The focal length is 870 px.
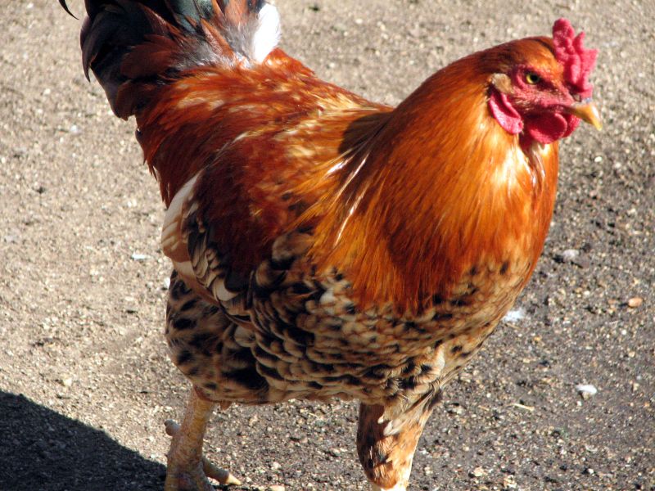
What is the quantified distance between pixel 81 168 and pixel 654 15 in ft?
15.3

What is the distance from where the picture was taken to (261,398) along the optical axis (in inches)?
129

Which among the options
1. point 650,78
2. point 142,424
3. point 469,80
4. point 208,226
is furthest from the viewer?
point 650,78

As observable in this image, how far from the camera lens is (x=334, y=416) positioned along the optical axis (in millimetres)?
4184

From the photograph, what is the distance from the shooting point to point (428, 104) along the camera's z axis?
2.62m

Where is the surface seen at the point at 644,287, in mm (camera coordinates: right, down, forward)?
(1773, 236, 4859)

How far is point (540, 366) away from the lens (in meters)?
4.45

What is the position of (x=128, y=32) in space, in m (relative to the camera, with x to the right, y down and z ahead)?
(-0.90, -0.97, 3.95)

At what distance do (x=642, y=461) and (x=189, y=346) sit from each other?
83.2 inches

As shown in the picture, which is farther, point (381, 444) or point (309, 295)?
point (381, 444)

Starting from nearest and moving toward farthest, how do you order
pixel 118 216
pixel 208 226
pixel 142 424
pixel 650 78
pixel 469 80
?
pixel 469 80 → pixel 208 226 → pixel 142 424 → pixel 118 216 → pixel 650 78

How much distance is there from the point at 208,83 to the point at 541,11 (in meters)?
4.21

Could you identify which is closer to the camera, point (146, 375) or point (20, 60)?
point (146, 375)

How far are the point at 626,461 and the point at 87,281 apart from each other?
2.91 meters

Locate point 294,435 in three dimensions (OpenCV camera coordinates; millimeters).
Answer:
(-155, 889, 4059)

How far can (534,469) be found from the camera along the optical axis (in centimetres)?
391

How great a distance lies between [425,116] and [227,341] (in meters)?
1.16

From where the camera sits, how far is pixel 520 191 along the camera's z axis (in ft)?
8.57

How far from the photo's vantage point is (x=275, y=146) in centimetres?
303

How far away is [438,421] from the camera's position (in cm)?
418

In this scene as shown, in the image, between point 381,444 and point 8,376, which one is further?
point 8,376

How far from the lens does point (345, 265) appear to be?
2723 millimetres

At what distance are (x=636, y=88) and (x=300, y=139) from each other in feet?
13.2
